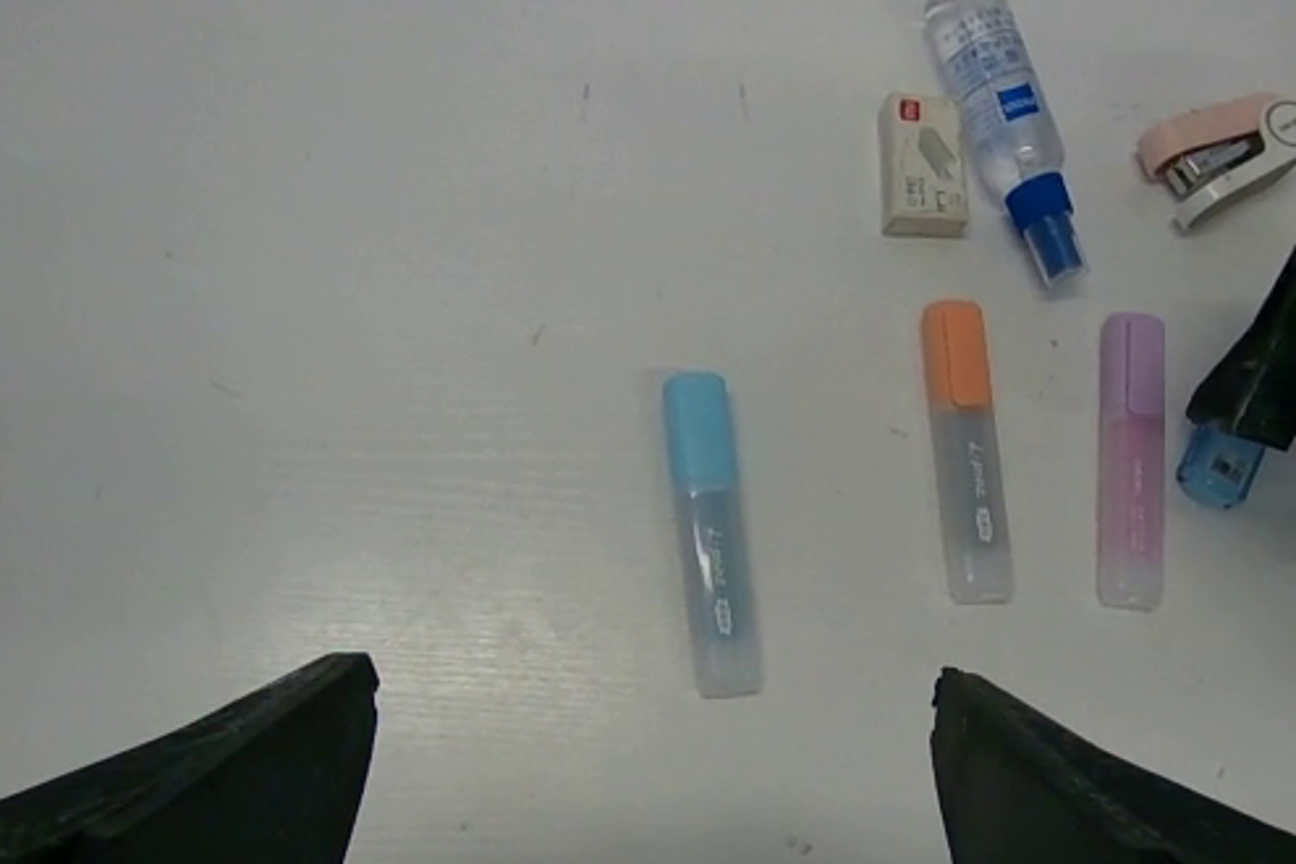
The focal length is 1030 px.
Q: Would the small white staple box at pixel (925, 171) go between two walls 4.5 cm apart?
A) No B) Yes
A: B) Yes
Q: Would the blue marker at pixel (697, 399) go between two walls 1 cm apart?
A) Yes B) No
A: B) No
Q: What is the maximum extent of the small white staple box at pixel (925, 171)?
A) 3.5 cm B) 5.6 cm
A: B) 5.6 cm
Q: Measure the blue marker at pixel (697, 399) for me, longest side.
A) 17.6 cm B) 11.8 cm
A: B) 11.8 cm
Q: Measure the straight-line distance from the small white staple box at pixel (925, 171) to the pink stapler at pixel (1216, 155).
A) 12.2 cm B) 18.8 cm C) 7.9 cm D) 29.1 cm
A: A) 12.2 cm
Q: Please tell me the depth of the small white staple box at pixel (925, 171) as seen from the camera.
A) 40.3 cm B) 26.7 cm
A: A) 40.3 cm
